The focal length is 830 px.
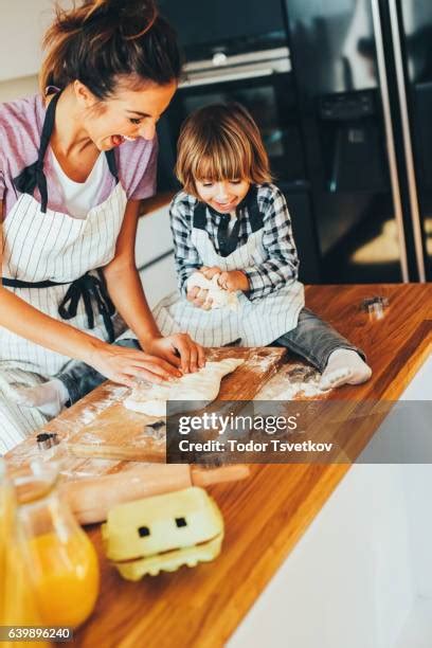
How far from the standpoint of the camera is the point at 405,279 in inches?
121

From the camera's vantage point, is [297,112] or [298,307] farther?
[297,112]

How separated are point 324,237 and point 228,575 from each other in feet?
7.66

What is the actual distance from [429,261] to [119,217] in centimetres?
163

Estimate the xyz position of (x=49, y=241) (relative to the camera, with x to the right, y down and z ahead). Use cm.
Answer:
(-32, -16, 158)

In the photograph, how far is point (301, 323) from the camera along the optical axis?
1562 millimetres

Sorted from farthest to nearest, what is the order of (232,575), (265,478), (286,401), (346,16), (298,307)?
(346,16) → (298,307) → (286,401) → (265,478) → (232,575)

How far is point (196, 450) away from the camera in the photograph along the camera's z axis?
1202 millimetres

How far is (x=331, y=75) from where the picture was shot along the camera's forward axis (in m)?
2.93

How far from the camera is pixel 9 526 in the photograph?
762 mm

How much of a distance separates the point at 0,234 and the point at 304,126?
174 centimetres

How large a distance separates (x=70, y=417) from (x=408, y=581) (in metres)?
0.65

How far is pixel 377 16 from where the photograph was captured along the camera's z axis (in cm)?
274

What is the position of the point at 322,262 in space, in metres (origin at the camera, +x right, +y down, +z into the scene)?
(0.41, -0.24, 3.18)

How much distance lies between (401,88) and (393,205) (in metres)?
0.41

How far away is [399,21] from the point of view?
2738 millimetres

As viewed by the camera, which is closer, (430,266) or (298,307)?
(298,307)

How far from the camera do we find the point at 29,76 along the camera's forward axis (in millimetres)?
3154

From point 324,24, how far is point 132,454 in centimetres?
214

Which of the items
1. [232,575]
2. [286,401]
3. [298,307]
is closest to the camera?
[232,575]

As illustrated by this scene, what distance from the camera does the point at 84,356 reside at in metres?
1.46

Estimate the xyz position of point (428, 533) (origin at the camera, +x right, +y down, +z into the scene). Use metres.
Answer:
(0.37, 0.37, 1.46)

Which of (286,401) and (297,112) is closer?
(286,401)
